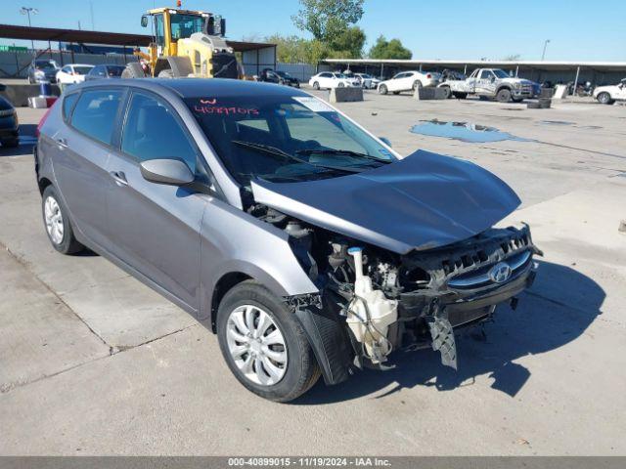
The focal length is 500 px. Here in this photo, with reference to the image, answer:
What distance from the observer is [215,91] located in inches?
150

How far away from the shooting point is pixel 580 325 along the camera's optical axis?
412cm

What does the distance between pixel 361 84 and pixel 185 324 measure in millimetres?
44414

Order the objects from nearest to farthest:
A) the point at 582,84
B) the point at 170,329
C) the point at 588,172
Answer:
the point at 170,329 → the point at 588,172 → the point at 582,84

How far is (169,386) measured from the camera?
10.3ft

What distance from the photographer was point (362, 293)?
8.80 feet

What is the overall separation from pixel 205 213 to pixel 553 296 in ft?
10.8

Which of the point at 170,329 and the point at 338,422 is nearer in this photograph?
the point at 338,422

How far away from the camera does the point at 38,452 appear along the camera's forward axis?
259 cm

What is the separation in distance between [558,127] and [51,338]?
1987 cm

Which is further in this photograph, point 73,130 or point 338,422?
point 73,130

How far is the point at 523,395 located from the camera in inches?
126

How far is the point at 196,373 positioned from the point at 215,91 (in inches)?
81.2

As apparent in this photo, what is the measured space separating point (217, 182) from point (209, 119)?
575 mm

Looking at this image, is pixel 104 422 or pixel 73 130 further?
pixel 73 130

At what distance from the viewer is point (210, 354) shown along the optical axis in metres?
3.49

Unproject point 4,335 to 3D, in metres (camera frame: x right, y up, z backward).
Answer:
(-2.24, -0.73, -3.66)

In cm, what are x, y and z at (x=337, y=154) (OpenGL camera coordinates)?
(19, 61, -386)

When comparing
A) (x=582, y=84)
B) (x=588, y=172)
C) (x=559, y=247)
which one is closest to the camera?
(x=559, y=247)

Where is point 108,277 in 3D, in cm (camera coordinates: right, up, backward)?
(-189, -40, -466)

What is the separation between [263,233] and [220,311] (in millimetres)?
654

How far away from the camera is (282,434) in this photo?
9.12 ft

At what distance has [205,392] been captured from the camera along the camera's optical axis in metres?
3.11
